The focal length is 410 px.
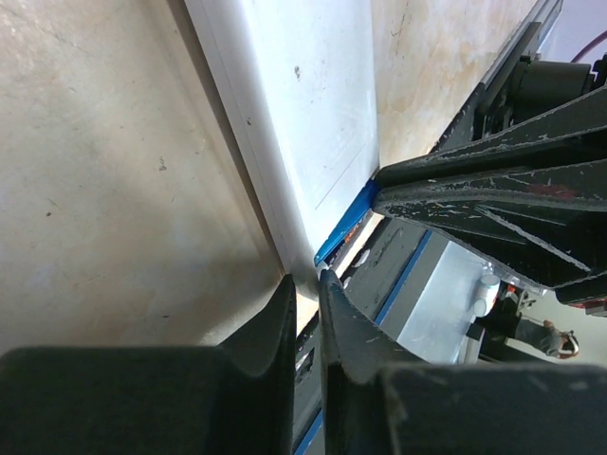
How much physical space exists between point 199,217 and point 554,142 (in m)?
0.11

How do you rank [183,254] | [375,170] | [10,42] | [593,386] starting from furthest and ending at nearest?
[375,170] > [183,254] > [10,42] > [593,386]

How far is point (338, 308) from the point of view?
0.352ft

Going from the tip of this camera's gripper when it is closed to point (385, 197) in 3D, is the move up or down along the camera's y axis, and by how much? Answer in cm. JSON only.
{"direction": "up", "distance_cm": 3.0}

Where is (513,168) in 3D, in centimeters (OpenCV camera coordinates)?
(6.9, -2.0, 13.3)

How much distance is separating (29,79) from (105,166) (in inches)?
0.80

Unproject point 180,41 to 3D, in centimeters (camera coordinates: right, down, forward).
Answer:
(-2.6, -4.0, 8.8)

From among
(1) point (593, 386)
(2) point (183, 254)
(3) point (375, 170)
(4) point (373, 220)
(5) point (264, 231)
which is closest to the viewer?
(1) point (593, 386)

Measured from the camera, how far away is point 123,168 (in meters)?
0.09

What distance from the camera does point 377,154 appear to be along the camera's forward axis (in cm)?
15.4

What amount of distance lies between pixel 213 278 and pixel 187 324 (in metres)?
0.01

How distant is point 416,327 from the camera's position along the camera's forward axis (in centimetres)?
35.7

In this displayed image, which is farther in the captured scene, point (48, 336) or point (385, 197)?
point (385, 197)

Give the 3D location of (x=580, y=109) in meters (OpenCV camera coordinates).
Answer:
(0.085, -0.036, 0.122)

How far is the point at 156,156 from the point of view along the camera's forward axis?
92 mm

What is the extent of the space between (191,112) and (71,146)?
29mm

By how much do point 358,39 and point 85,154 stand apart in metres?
0.08

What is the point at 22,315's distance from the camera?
7.7 cm

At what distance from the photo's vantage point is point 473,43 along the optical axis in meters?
0.28

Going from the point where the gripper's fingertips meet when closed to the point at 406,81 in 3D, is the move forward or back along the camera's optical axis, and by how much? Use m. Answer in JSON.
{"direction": "forward", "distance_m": 0.049}

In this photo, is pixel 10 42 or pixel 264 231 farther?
pixel 264 231

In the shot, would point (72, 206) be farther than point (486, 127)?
No

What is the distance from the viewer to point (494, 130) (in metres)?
0.36

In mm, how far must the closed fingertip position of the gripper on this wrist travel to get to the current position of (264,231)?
28

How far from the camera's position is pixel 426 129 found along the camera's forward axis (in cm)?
24.4

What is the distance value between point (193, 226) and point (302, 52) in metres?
0.05

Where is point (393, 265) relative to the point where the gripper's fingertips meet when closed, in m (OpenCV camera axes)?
(0.055, 0.005, 0.112)
